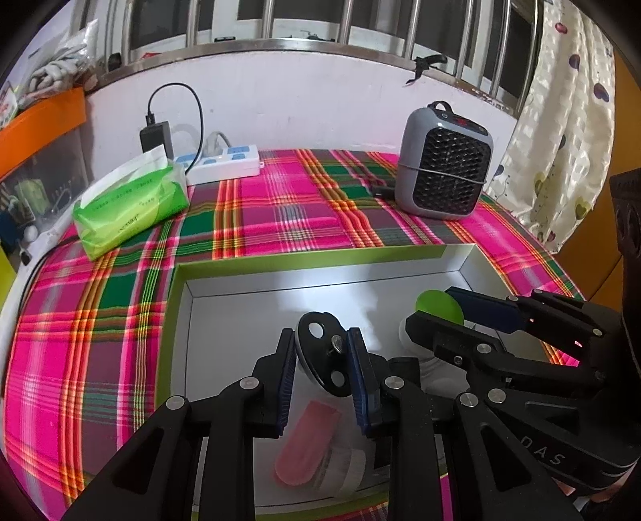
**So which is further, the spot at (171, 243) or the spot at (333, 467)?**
The spot at (171, 243).

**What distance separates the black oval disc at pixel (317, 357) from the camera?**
Roughly 0.108 meters.

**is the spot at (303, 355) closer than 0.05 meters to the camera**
No.

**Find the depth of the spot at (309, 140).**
Roughly 0.433 meters.

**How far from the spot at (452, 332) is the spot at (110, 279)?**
Roughly 0.265 meters.

